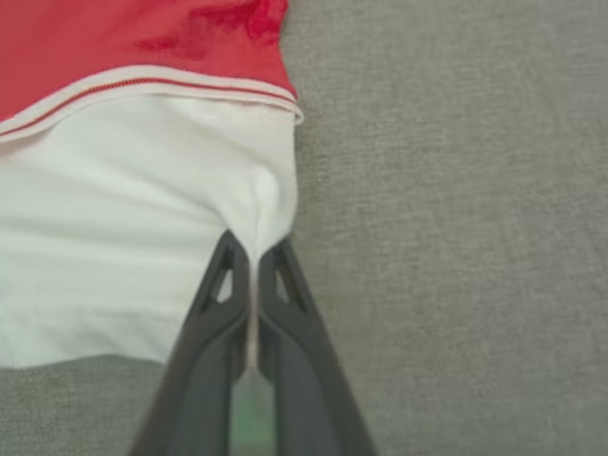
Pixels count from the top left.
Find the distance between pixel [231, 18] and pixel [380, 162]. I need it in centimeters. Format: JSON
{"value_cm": 8.8}
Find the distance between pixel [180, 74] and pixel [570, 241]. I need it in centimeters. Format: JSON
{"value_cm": 15.4}
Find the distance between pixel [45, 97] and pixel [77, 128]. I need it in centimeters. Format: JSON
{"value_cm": 3.5}
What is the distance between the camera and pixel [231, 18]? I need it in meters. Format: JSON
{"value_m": 0.195}
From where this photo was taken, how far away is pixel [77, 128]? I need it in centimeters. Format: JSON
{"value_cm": 16.4}
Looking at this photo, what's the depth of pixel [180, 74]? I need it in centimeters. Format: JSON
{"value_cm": 17.7}
